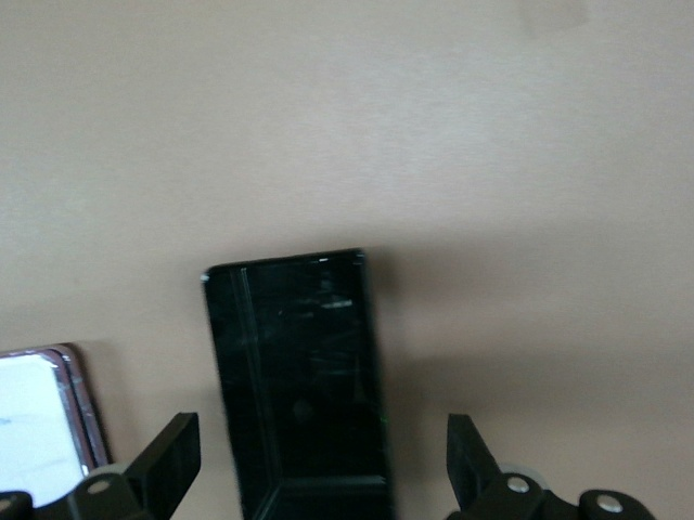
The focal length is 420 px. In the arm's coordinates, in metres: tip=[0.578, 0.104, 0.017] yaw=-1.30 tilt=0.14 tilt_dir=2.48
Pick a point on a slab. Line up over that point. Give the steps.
Slab: pixel (299, 379)
Where the gripper would land: (327, 413)
Error right in the image ≈ -0.011 m
Error up in the image ≈ 0.014 m
Image right, in the arm's axes = (cos(yaw), sin(yaw)) = (cos(-1.30), sin(-1.30)) = (0.267, -0.964)
Image up, in the arm's axes = (-sin(yaw), cos(yaw)) = (0.964, 0.267)
Move = error right × image right + error up × image up = -0.011 × (0.267, -0.964) + 0.014 × (0.964, 0.267) = (0.011, 0.014) m
Target = tip + move = (0.578, 0.104) + (0.011, 0.014) = (0.589, 0.118) m
Distance to move = √(0.011² + 0.014²) = 0.018 m
Lined up to begin with (within 0.02 m)? 0.018 < 0.02, so yes
